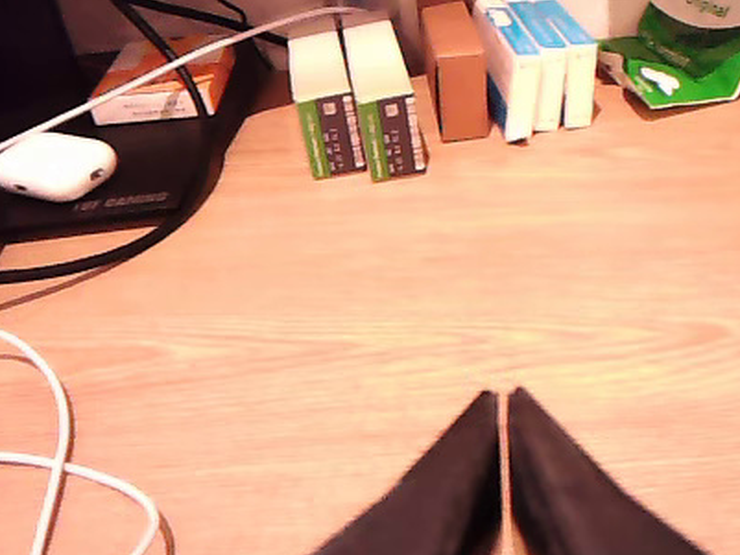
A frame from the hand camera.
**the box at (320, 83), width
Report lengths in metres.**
0.030 meters

